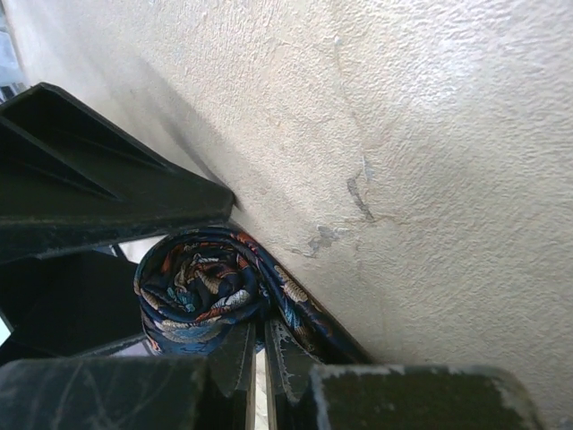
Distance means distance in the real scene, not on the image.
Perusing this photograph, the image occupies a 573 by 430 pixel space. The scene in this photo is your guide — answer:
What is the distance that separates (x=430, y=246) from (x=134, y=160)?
10.5 cm

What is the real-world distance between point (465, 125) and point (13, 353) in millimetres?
186

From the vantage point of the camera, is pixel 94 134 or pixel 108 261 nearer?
pixel 94 134

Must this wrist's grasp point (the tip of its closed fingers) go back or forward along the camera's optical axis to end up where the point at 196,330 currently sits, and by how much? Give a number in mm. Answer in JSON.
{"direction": "back", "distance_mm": 18}

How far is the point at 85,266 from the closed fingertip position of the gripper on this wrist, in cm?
10.0

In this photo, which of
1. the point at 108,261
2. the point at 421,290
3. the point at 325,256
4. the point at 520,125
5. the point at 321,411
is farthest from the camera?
the point at 108,261

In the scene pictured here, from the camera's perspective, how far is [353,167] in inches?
3.70

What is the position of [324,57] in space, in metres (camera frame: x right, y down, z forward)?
(0.008, -0.035, 0.087)

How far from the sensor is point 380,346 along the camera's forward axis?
0.114 metres

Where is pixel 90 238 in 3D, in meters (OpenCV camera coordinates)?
(-0.060, 0.007, 0.116)

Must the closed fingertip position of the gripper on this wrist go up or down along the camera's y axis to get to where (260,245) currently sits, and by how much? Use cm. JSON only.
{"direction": "up", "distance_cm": 2.7}

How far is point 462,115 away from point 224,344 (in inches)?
3.02

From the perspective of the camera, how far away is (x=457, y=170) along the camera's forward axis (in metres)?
0.074

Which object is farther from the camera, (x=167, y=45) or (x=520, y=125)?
(x=167, y=45)

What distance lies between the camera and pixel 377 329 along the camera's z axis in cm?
11.2

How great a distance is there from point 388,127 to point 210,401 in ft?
0.207

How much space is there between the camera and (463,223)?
7.8cm

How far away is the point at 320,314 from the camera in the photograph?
12.8 centimetres

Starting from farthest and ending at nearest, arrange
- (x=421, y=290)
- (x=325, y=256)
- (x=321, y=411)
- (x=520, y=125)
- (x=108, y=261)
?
(x=108, y=261), (x=325, y=256), (x=421, y=290), (x=520, y=125), (x=321, y=411)

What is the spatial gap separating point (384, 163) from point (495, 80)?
2.8 centimetres

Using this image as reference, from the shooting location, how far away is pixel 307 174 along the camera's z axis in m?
0.108

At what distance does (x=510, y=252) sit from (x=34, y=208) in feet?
0.420

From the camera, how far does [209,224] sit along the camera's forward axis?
0.445ft

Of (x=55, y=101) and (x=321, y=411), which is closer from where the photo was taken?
(x=321, y=411)

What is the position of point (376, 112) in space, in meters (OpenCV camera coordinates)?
(0.019, -0.021, 0.083)

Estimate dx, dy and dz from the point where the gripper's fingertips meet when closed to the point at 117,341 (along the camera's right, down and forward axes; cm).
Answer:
(-6.5, 1.8, 2.0)

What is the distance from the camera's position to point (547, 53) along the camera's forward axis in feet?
0.185
